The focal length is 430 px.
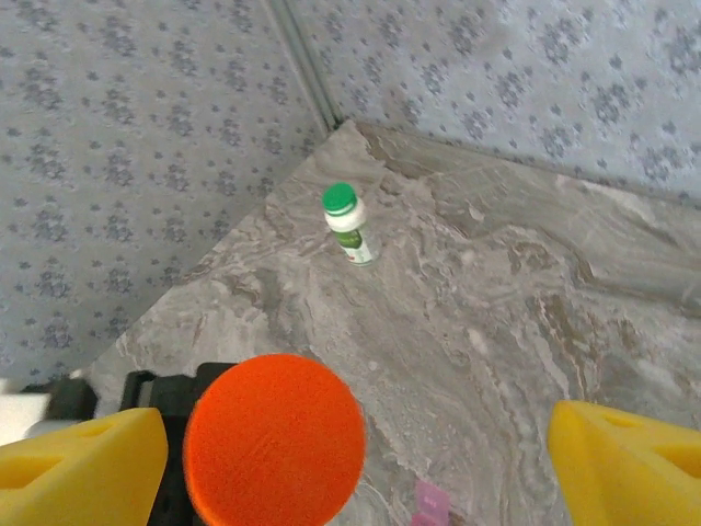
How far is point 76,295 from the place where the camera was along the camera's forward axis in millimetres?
629

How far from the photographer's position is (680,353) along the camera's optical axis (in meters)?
0.376

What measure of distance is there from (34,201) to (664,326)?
28.86 inches

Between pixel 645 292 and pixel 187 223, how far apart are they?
64.5 cm

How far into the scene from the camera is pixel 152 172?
64.2 centimetres

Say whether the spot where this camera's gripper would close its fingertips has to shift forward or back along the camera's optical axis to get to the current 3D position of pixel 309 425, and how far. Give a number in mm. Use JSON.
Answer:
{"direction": "forward", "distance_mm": 29}

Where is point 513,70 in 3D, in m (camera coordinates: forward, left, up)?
(0.502, -0.191, 0.228)

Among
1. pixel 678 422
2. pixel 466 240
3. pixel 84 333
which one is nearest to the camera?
pixel 678 422

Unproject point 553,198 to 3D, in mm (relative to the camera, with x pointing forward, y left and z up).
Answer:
(524, -248, 80)

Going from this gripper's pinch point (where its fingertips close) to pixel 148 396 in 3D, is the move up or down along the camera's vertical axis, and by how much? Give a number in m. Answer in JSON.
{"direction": "down", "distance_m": 0.029}

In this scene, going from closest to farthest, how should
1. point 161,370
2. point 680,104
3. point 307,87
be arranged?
point 680,104
point 161,370
point 307,87

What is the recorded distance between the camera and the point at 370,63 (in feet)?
2.163

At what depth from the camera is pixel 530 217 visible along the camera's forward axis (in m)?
0.518

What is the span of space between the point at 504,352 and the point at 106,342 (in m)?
0.613

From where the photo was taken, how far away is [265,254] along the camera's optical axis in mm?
635

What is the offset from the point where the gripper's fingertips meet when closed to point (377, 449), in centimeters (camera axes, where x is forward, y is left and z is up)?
(31.9, -2.3, -14.5)

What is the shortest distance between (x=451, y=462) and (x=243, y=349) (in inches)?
11.27

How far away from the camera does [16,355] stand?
60.4 centimetres

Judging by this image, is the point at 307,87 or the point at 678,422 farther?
the point at 307,87

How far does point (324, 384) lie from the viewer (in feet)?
0.430

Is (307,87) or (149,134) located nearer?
(149,134)

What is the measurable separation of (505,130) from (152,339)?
0.571 metres

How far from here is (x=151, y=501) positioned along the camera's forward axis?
0.089 m

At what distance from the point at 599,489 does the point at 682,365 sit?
38.5 centimetres

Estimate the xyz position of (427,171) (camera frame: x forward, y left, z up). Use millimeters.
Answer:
(630, -111, 135)

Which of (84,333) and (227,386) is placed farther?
(84,333)

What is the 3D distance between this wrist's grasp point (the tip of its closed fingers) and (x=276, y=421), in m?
0.036
